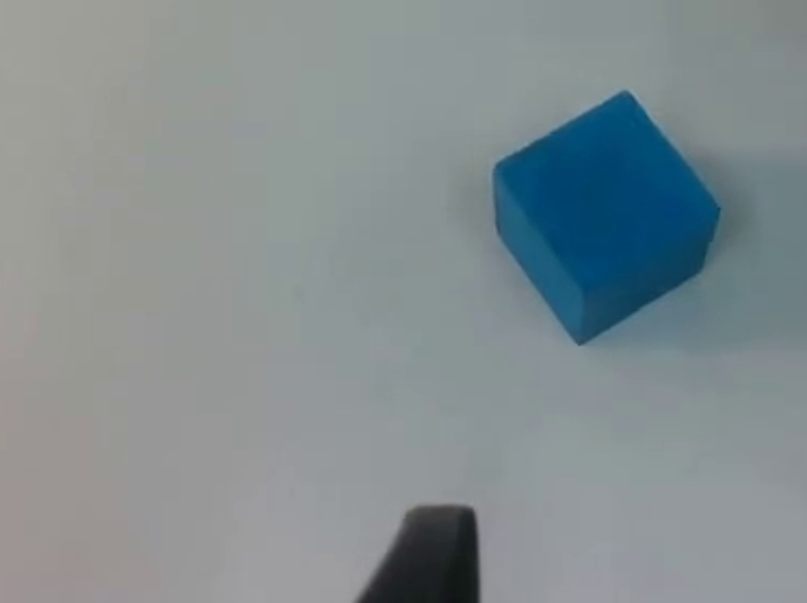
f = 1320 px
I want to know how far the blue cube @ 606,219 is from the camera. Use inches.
About 15.1 inches
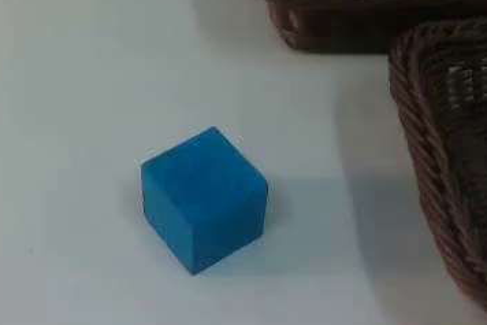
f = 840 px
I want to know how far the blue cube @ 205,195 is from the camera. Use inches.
About 17.0 inches
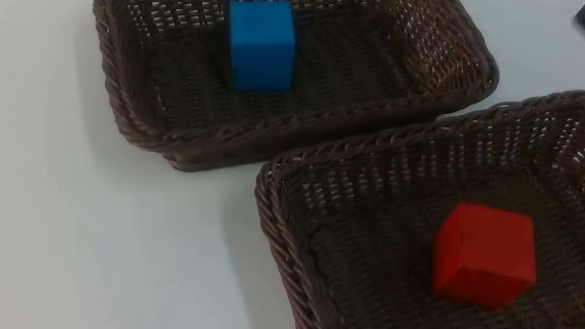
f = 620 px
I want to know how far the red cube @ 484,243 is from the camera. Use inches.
About 15.8 inches
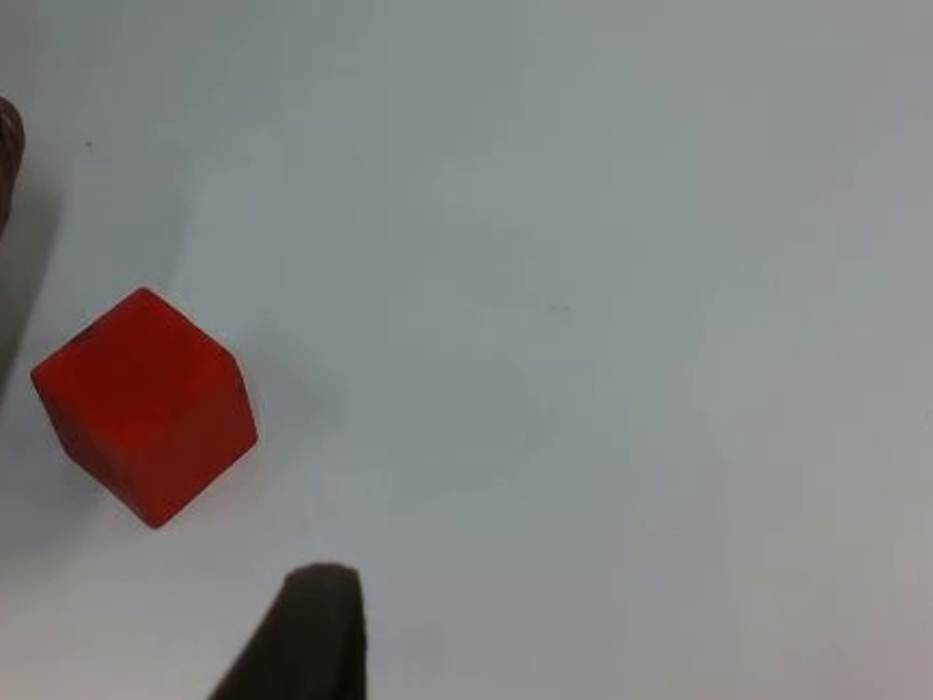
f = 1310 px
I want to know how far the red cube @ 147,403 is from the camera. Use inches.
About 16.2 inches
